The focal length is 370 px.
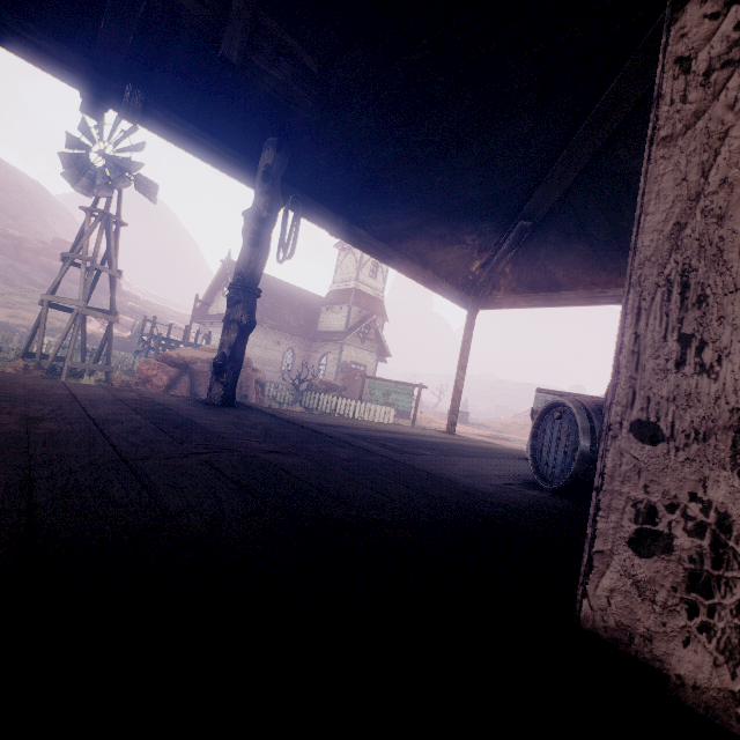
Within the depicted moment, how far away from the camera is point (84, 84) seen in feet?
9.95

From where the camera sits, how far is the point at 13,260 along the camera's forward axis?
43156 mm

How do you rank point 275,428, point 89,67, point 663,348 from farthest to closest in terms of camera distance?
point 89,67 > point 275,428 > point 663,348

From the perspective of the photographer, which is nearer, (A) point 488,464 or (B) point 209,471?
(B) point 209,471

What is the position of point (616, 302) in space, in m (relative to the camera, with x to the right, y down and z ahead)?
(3.59, -0.98, 5.39)

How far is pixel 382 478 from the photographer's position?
1771mm

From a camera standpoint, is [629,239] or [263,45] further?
[629,239]

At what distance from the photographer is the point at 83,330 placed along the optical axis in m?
12.3

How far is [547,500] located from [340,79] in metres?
3.53

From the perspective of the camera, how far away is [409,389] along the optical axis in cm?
1705

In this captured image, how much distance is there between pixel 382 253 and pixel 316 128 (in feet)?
6.81

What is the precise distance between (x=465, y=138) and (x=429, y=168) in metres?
0.53

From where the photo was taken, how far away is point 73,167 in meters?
11.4

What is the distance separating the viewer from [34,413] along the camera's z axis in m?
1.72

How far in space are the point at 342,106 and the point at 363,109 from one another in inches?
7.5

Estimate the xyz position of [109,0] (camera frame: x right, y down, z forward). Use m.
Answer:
(-1.77, -2.51, 2.51)

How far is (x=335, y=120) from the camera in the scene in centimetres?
349

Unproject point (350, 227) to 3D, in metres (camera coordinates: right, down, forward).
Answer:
(-0.26, -1.94, 5.03)

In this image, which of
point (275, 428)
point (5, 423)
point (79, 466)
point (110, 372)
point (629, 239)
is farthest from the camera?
point (110, 372)

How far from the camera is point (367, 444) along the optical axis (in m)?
2.80

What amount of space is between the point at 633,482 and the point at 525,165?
4.00 m

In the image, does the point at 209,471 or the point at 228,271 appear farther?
the point at 228,271

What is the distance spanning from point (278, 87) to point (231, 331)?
213cm
